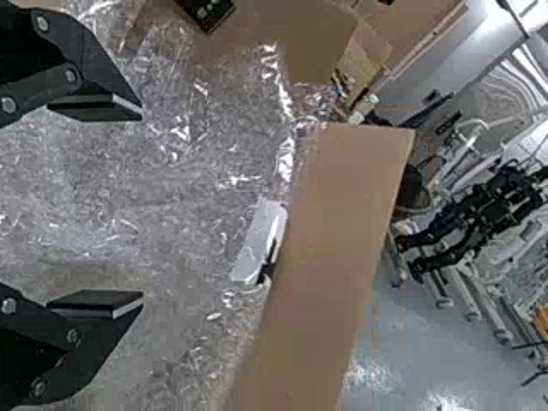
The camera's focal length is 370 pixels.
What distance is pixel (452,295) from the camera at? The camera is 11.3 feet from pixel (452,295).
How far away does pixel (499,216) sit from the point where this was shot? Close to 9.1 feet.
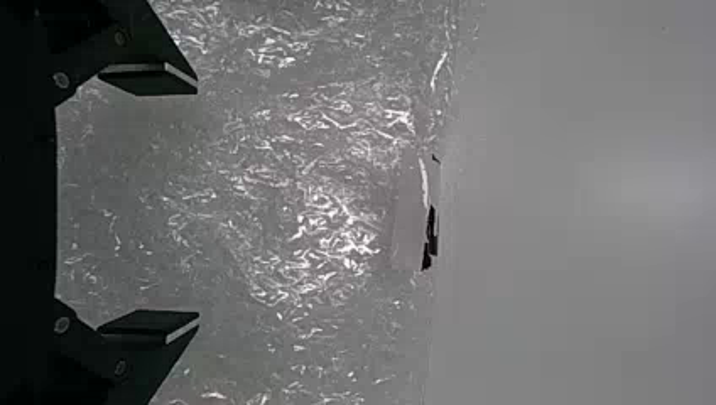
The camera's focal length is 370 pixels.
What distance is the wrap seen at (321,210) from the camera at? The camera is 0.5 feet from the wrap seen at (321,210).
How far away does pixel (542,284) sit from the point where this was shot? Close to 0.7 feet.
